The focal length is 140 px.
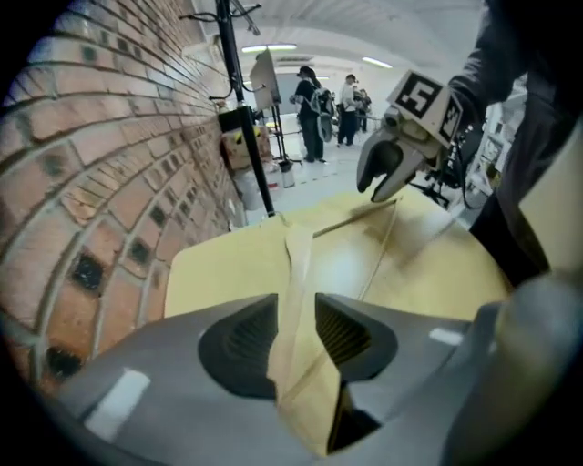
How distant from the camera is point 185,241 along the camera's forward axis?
0.29 meters

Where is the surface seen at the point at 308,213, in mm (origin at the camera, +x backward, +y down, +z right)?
(-258, -31, 28)

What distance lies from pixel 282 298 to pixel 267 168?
1.33 meters

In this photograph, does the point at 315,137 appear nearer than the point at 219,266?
No

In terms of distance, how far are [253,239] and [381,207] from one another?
25.6 cm

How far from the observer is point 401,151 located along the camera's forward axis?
0.15m

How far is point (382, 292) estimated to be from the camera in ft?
0.48

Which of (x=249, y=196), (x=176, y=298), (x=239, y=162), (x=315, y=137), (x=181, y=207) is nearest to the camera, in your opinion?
(x=176, y=298)

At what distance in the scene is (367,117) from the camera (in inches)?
89.90

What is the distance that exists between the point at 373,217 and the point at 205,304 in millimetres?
308

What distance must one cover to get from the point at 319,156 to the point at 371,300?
91.17 inches

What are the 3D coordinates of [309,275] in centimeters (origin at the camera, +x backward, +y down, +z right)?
(-17.3, 5.9, 2.0)

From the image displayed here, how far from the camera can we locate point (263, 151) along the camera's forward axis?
109.4 cm

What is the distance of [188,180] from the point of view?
1.233 feet

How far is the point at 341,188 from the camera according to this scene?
1.55 m

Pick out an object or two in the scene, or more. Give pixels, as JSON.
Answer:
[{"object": "hanger", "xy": [350, 219]}]

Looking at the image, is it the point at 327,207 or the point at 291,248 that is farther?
the point at 327,207

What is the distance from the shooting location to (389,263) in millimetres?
174
